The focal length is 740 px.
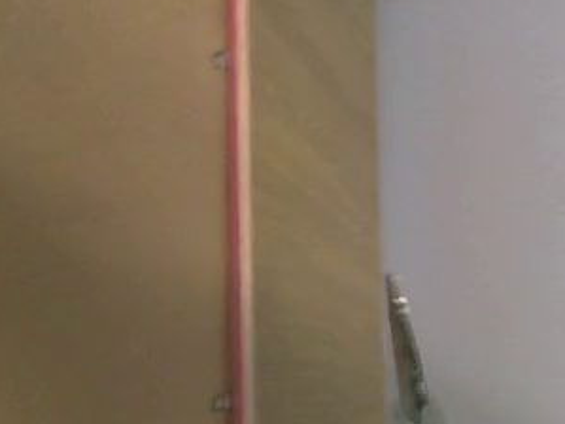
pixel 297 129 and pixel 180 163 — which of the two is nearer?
pixel 180 163

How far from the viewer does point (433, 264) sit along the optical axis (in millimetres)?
790

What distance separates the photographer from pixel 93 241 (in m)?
0.293

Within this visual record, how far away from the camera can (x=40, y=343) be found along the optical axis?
0.851 feet

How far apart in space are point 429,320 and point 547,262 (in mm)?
138

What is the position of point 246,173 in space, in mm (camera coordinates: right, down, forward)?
(-19, -21, 418)

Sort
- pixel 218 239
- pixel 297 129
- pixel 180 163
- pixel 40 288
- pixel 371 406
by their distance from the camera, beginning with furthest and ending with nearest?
pixel 371 406 > pixel 297 129 > pixel 218 239 > pixel 180 163 > pixel 40 288

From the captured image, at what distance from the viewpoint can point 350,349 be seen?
63.7 centimetres

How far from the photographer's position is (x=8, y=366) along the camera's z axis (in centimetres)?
24.4

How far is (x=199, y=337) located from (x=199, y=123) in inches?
4.22

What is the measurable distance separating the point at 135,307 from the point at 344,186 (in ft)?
1.233

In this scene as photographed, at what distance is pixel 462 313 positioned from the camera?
76.5 cm

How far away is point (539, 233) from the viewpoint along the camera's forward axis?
0.753 meters

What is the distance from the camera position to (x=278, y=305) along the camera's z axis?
492 mm

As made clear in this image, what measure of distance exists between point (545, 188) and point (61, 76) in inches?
23.56

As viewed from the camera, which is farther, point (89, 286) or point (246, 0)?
point (246, 0)

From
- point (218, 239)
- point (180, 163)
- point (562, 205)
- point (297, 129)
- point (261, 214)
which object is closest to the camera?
point (180, 163)

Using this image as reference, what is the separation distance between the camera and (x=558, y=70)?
79.1cm

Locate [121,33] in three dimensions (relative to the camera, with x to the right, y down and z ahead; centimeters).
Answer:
(-6.6, -7.5, 32.7)

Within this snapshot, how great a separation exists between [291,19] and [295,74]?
1.65 inches

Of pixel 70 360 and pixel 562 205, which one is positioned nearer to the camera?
pixel 70 360

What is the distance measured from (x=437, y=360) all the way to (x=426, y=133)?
0.837 ft

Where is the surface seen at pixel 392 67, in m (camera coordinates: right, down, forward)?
(0.130, -0.169, 0.871)
